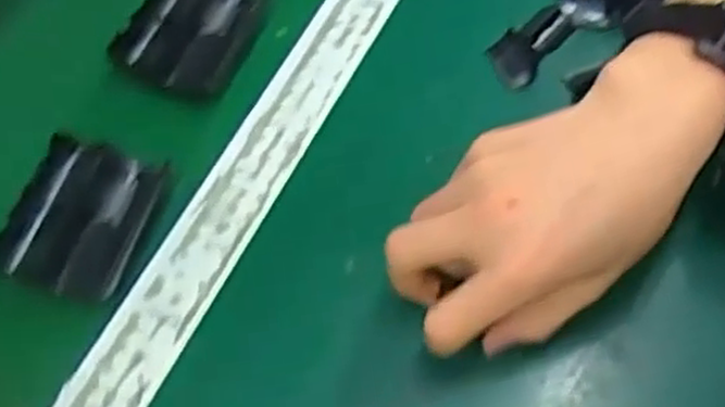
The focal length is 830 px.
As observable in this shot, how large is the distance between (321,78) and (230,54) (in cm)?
5.5

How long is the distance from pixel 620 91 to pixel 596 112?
0.049 feet

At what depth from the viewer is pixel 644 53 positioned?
0.35 m

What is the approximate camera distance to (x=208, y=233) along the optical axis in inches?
17.37

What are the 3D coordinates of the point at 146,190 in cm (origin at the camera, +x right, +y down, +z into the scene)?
(-11.4, -0.7, 45.4)

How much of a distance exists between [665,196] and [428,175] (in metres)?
0.14

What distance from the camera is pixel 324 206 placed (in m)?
0.44

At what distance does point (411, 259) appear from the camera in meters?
0.36

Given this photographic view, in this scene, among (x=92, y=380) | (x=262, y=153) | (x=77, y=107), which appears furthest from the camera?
(x=77, y=107)

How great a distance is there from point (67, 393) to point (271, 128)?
0.17m

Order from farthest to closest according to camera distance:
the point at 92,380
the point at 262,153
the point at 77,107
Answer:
the point at 77,107, the point at 262,153, the point at 92,380

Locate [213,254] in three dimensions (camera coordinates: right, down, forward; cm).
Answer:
(-7.6, 2.6, 43.5)

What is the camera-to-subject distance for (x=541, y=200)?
330mm

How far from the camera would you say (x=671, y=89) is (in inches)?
13.30

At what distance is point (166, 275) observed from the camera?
0.43m

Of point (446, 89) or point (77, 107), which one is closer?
point (446, 89)

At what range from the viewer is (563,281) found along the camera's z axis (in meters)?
0.34

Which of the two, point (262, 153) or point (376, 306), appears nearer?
point (376, 306)

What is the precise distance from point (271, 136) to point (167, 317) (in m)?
0.11

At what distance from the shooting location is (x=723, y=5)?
35.4 centimetres

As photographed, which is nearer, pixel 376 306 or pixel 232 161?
pixel 376 306

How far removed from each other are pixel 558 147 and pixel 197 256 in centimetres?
19.8

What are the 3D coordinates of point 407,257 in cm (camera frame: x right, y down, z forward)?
(2.0, 2.4, 36.3)
